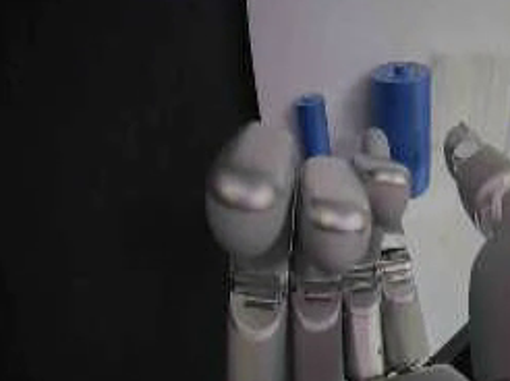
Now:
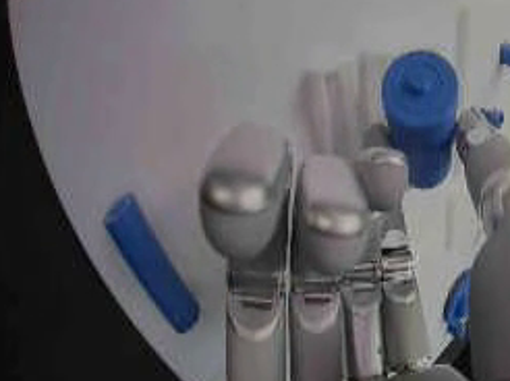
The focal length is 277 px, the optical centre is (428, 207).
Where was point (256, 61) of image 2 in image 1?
[406, 33]
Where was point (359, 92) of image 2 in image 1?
[459, 75]
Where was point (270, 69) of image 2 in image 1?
[413, 41]
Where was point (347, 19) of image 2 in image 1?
[459, 23]
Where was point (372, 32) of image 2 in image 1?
[471, 35]
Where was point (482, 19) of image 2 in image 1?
out of view
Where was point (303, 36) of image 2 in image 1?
[434, 26]
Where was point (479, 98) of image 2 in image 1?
out of view
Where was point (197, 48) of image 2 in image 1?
[374, 10]
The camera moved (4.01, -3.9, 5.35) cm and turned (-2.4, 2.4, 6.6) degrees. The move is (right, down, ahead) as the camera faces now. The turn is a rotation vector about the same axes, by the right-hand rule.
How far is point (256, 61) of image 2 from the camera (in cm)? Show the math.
In image 1: (406, 33)
Lens distortion: too large to triangulate
Estimated depth ≈ 9.3 cm
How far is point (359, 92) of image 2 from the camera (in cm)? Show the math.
In image 1: (459, 75)
Lens distortion: too large to triangulate
Estimated depth ≈ 13.5 cm
